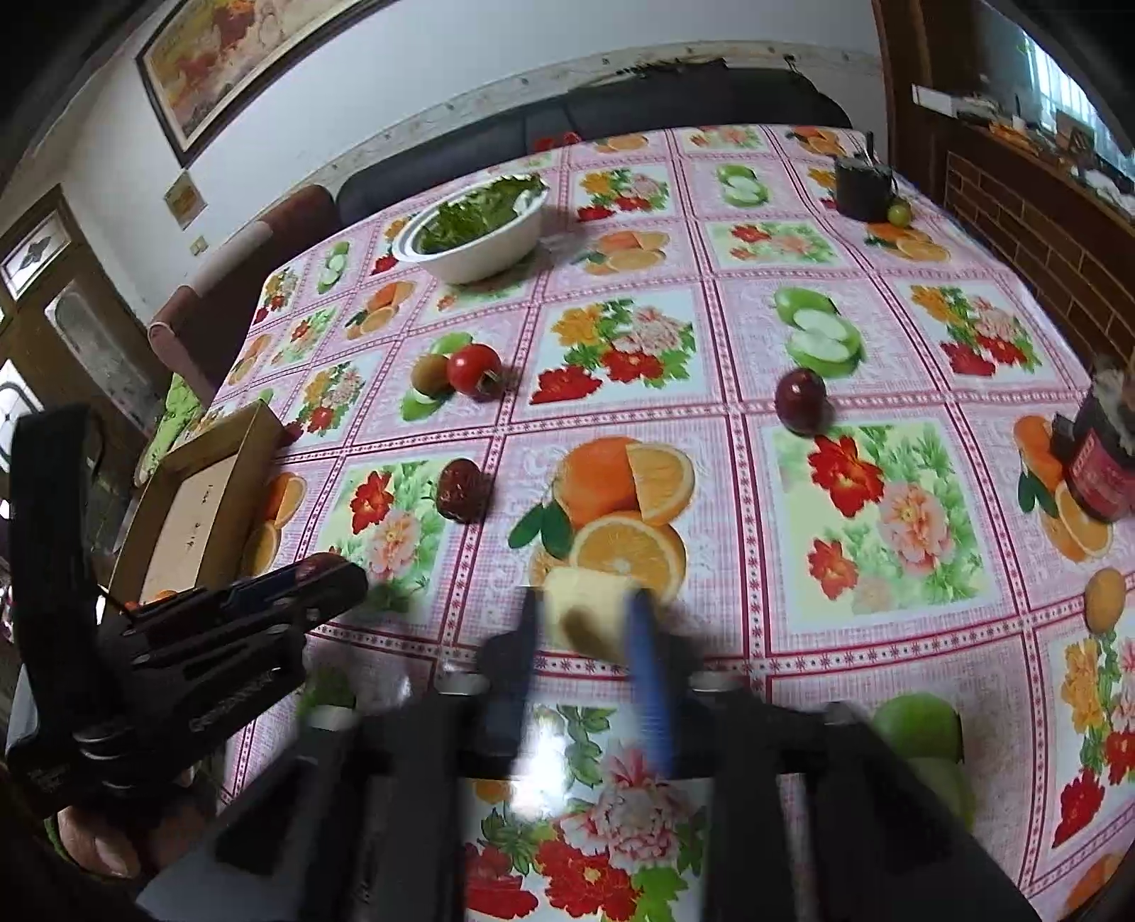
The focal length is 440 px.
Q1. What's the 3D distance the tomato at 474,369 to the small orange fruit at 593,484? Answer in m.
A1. About 0.101 metres

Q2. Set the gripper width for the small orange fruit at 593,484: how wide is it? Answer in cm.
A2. About 3.7 centimetres

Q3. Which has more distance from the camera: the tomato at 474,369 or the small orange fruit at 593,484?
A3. The tomato

